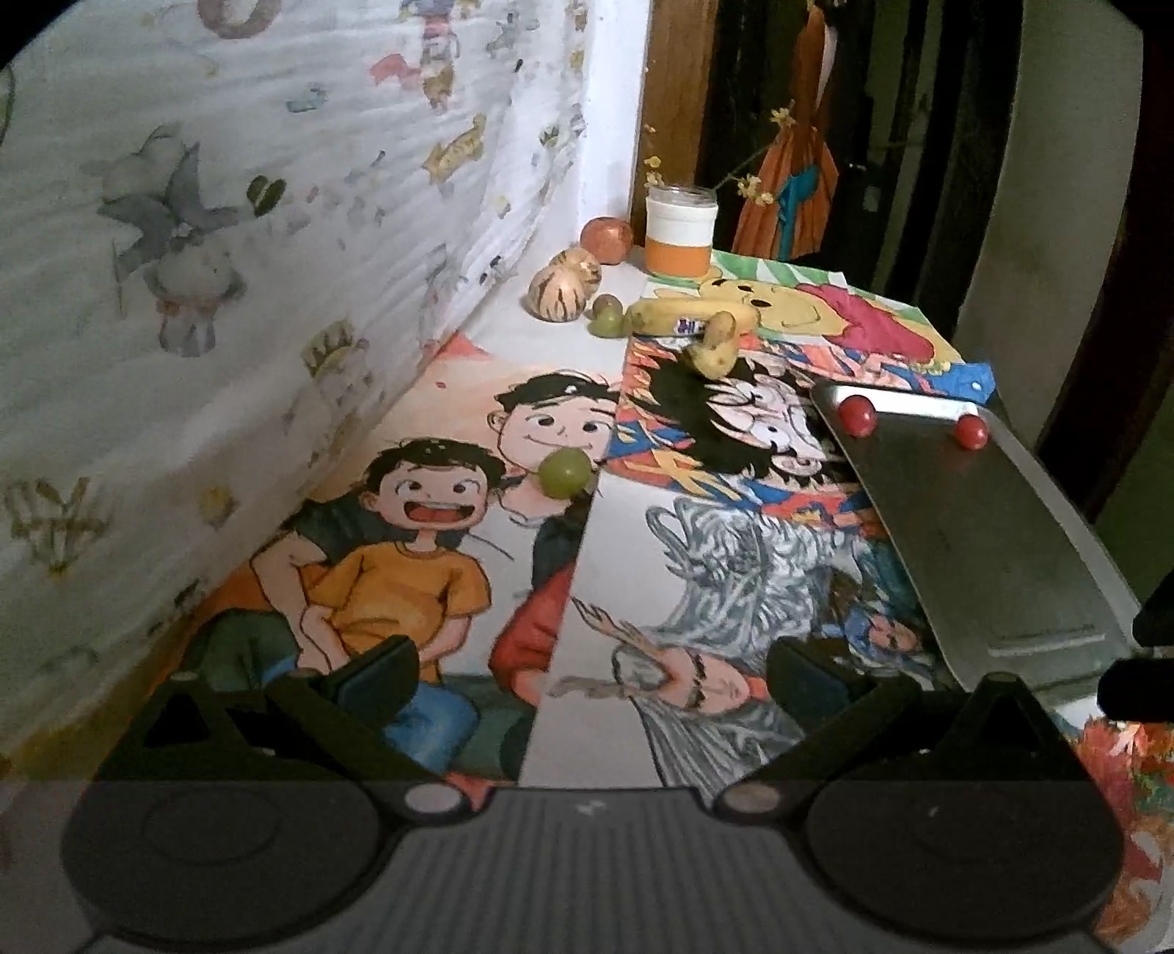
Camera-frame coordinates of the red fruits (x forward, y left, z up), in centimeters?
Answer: [35.8, -18.9, 6.7]
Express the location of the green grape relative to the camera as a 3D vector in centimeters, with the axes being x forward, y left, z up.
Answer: [27.9, 1.5, 1.8]
